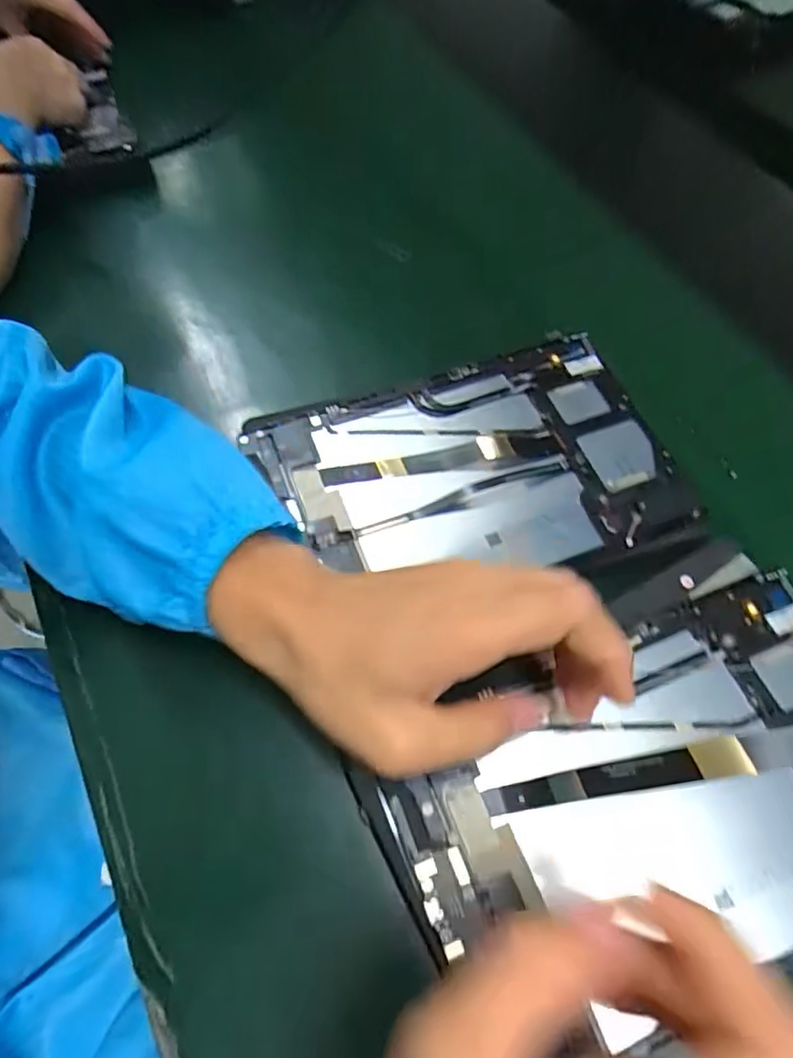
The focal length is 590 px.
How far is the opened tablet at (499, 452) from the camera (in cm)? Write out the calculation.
Opposite edges: (237, 440), (702, 537)
Real size ≈ 28.1 cm
Size in pixels = √((702 - 237)² + (537 - 440)²) = 475 px
Distance = focal length × real size / size in pixels = 590 × 28.1 / 475 = 34.9 cm
